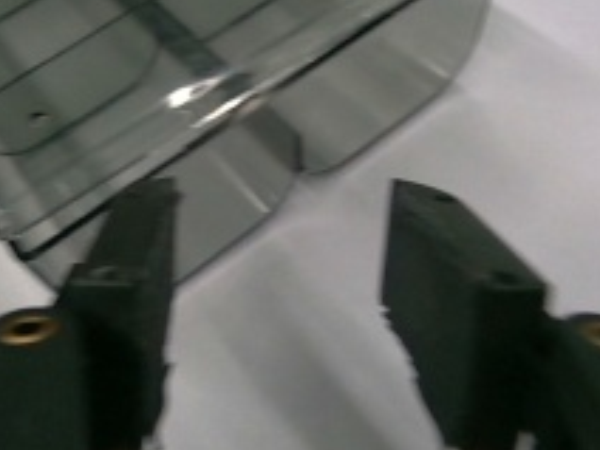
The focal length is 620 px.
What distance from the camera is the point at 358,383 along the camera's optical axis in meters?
0.135

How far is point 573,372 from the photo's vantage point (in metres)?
0.066

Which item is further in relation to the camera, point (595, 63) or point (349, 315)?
point (595, 63)

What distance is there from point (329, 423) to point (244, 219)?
4.9cm

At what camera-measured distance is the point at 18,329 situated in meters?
0.065

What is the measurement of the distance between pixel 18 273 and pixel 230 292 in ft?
0.180

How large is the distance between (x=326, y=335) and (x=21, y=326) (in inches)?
3.30

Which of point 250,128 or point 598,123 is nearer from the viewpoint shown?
point 250,128

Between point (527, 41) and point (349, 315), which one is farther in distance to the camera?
point (527, 41)

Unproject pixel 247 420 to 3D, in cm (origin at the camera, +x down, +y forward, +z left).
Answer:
(4.1, 13.2, 1.1)

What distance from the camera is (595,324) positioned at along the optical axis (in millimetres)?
72

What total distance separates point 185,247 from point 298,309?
0.030 meters

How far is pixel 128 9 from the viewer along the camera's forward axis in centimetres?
17.8

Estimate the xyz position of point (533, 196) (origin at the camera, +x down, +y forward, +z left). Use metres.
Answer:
(-0.007, 0.156, -0.055)

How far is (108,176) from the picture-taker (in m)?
0.092

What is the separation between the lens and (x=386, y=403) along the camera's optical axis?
5.24 inches

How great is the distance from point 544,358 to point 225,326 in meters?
0.082

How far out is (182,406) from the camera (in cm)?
13.3

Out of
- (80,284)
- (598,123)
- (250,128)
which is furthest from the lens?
(598,123)

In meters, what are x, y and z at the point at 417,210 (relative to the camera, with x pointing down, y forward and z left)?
(-0.002, 0.090, -0.016)

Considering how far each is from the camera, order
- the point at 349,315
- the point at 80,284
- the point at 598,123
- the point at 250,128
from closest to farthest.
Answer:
1. the point at 80,284
2. the point at 250,128
3. the point at 349,315
4. the point at 598,123

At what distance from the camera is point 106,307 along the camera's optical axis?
6.8 centimetres

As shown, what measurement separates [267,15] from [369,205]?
2.87 inches
